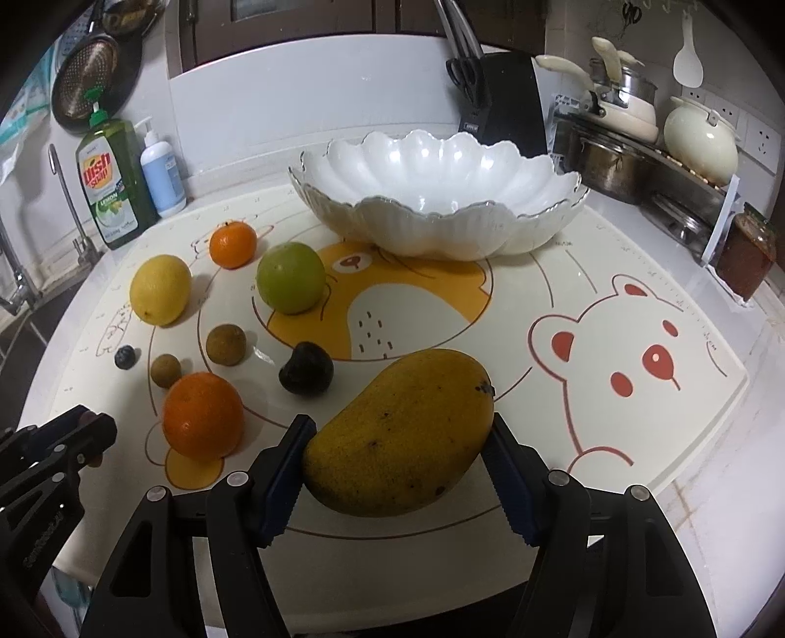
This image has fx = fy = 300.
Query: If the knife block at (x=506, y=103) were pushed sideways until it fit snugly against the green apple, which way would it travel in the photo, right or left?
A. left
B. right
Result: A.
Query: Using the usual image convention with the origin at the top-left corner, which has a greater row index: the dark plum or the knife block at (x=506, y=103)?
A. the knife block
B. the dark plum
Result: B.
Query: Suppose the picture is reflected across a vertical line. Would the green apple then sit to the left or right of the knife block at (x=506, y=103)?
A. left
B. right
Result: B.
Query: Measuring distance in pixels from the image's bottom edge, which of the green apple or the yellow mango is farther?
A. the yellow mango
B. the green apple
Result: B.
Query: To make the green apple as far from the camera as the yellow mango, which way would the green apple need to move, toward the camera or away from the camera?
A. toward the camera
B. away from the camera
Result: A.
